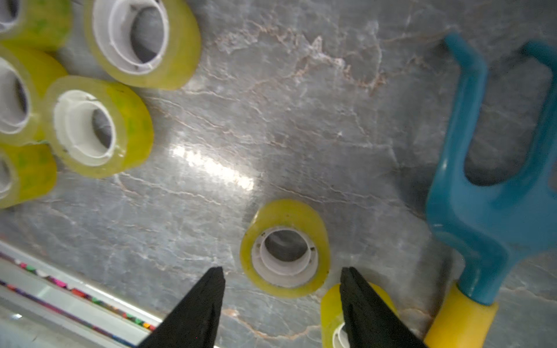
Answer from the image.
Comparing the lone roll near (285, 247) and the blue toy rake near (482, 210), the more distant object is the lone roll.
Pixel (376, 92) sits 9.5 centimetres from the camera.
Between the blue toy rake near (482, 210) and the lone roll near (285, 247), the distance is 9.5 centimetres.
